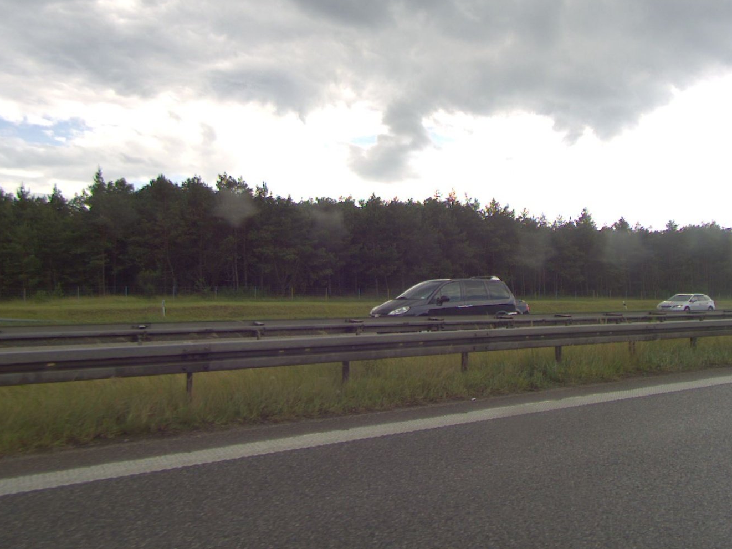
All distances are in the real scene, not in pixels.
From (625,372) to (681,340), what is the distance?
3.08 meters

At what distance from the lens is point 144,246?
5204 cm

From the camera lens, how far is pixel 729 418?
5.96 meters

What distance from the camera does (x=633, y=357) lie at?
9254 millimetres

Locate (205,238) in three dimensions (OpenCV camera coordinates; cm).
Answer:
(-1861, -404, 6315)

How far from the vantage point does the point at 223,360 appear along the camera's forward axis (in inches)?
234

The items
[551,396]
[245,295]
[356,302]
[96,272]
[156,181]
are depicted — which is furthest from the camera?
[156,181]

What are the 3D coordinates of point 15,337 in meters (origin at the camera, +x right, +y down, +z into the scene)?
(-5.26, 0.90, 8.14)

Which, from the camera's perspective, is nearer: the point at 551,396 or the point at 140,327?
the point at 551,396

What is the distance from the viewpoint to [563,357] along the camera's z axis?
8.62 meters

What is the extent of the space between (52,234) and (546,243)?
2292 inches

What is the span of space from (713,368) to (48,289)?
4697 cm

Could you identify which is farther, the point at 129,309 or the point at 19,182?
the point at 19,182

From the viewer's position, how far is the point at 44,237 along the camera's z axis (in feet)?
160

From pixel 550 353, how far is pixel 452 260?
54864 millimetres

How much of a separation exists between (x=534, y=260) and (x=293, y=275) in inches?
1249

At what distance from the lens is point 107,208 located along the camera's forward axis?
53327mm

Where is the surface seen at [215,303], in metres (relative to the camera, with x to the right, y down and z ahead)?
(-10.86, 1.99, 39.30)

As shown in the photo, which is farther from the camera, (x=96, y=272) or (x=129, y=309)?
(x=96, y=272)

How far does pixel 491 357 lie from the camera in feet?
28.6

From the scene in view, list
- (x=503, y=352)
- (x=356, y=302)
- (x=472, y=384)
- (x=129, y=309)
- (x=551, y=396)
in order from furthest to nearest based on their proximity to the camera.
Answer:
(x=356, y=302)
(x=129, y=309)
(x=503, y=352)
(x=472, y=384)
(x=551, y=396)

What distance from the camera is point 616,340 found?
383 inches

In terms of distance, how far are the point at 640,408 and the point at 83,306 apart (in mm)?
35830
